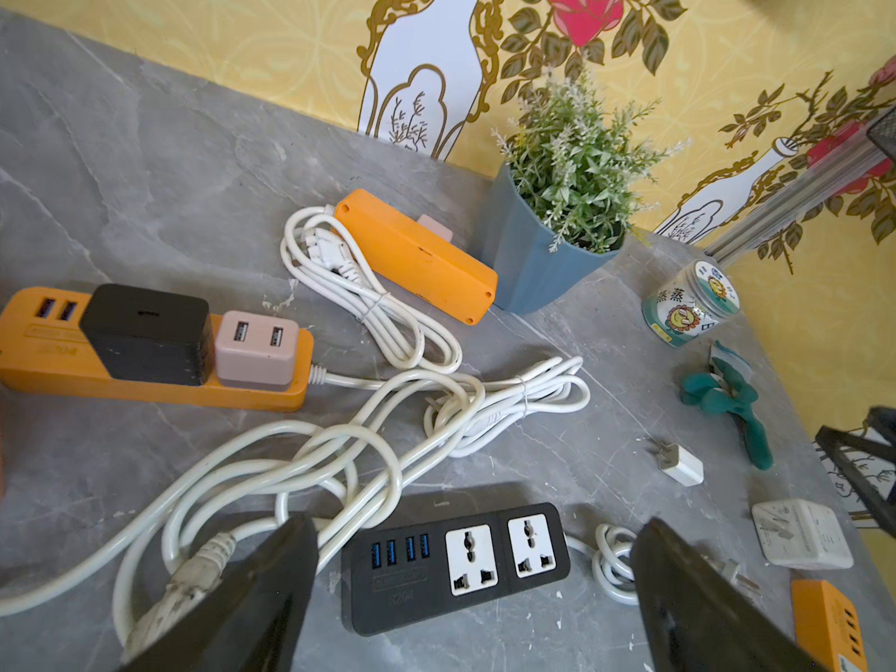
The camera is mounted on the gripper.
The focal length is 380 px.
Distance the end effector must still advance to come level with the white charger? Round it. 22 centimetres
Q: Based on the wrist camera image, which vertical direction must the end effector shift to point directly at the black power strip? down
Along the approach direction, how far must the gripper still advance to reach the black power strip? Round it. 9 centimetres
Should the end effector go left or right so it's aligned with the white charger? right
